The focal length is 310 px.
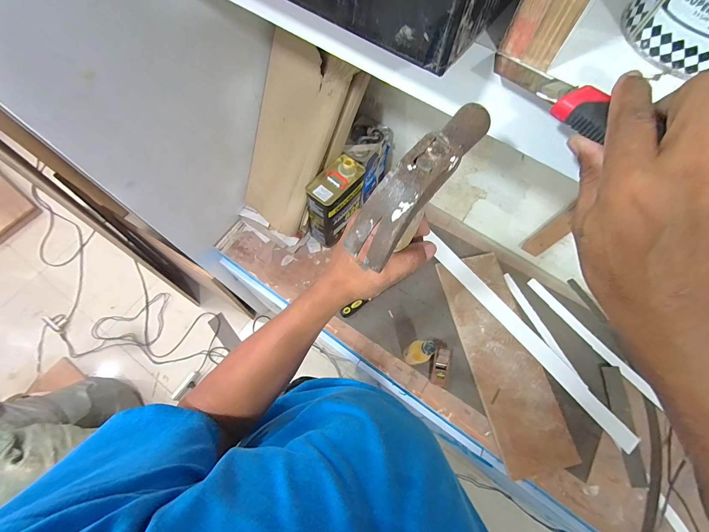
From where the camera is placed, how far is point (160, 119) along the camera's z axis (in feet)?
2.106

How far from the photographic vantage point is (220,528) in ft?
0.601

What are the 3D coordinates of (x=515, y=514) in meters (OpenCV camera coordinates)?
(0.780, 1.203, 1.502)

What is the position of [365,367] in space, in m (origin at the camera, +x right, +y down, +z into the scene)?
(0.033, 0.315, 0.961)

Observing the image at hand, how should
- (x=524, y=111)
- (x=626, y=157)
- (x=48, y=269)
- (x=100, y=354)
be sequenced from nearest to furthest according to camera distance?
(x=626, y=157), (x=524, y=111), (x=100, y=354), (x=48, y=269)

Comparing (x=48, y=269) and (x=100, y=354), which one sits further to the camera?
(x=48, y=269)

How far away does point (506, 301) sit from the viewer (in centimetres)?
97.1

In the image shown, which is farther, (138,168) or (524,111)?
(138,168)

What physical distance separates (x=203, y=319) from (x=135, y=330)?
402 millimetres

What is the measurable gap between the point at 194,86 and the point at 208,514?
29.48 inches

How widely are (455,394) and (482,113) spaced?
86.3 cm

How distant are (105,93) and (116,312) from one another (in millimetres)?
1644

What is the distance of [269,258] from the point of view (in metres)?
1.026

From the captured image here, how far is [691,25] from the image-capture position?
8.17 inches

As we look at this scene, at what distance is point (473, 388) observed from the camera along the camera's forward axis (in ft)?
2.898

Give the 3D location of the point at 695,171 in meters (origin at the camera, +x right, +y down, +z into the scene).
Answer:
(0.177, -0.049, 0.161)

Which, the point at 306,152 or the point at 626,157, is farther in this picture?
the point at 306,152

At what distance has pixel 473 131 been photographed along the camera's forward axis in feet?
0.681

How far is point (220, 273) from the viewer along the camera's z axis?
1112mm

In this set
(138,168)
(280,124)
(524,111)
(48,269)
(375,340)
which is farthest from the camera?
(48,269)

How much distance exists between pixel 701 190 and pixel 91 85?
76.3 centimetres

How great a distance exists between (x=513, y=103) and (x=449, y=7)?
0.356ft

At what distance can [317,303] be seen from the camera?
13.08 inches
